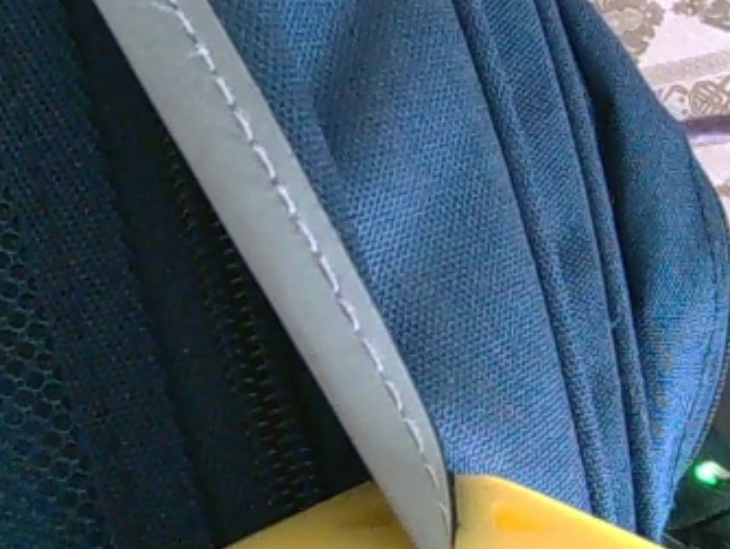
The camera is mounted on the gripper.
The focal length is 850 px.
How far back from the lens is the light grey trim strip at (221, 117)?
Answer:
~7.3cm
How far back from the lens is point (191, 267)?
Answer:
~9.4cm
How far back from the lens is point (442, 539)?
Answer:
~7.6cm
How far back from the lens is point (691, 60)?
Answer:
~58.0cm
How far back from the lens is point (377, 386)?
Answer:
~7.5cm
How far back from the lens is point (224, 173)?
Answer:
~7.3cm
